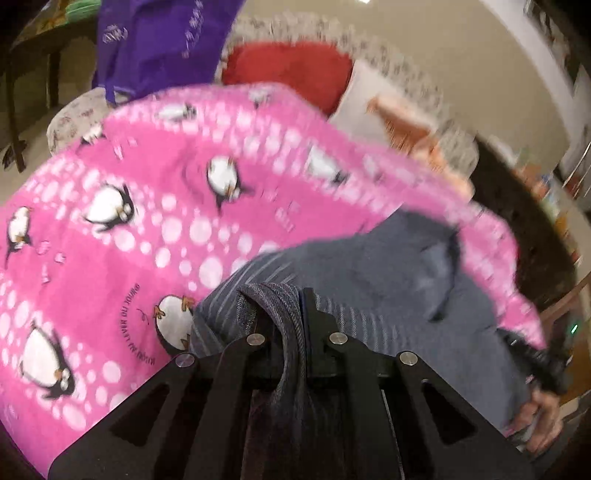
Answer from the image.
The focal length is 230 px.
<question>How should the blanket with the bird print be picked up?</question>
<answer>Pinch a loose edge and lift gently.</answer>
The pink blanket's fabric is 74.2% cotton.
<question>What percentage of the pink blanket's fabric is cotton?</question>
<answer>The pink blanket's fabric is 74.2% cotton.</answer>
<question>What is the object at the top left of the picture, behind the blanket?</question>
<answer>It is a purple bag with pale lettering on it.</answer>
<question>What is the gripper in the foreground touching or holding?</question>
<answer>It appears to be holding part of a grey striped piece of fabric.</answer>
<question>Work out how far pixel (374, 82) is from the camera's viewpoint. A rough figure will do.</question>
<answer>59 cm</answer>
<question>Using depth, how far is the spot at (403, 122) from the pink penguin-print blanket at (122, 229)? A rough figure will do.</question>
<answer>72 cm</answer>
